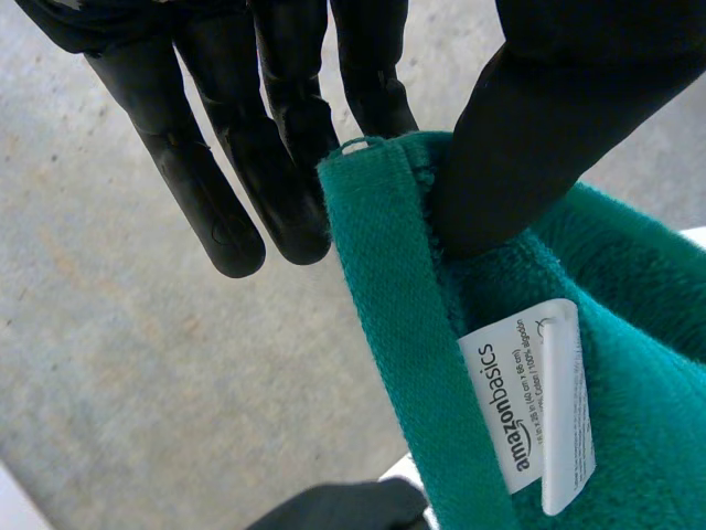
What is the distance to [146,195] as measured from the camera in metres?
0.691

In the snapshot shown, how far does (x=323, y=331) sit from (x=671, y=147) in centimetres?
93.2

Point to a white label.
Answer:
(535, 409)

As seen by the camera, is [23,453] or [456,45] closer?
[23,453]

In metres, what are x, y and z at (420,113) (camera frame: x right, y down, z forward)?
(0.131, -0.306, 0.850)

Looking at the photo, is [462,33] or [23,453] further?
[462,33]

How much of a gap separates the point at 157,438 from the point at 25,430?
18.2 centimetres

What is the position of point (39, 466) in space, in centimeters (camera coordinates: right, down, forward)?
(-46.3, 29.1, 63.2)

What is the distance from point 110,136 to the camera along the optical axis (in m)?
0.679

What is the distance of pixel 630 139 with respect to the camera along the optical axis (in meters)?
0.978

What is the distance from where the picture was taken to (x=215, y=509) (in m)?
0.688

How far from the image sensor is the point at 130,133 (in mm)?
683

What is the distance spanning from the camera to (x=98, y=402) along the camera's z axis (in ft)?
2.160

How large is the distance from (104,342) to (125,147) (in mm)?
309

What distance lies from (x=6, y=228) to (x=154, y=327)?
10.20 inches

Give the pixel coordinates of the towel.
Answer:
[442,331]

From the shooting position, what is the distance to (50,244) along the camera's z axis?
0.654m

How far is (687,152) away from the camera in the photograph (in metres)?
1.028
